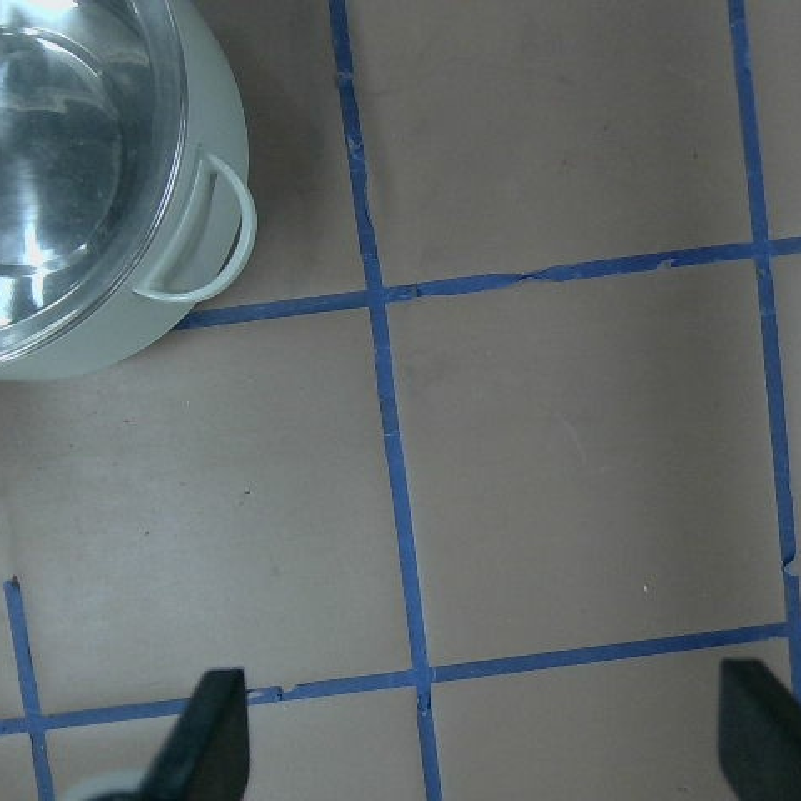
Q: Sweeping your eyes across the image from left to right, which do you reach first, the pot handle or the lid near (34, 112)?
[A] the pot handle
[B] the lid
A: [B]
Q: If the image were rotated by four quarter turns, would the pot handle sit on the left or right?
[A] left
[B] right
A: [A]
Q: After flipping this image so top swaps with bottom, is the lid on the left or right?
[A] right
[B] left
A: [B]
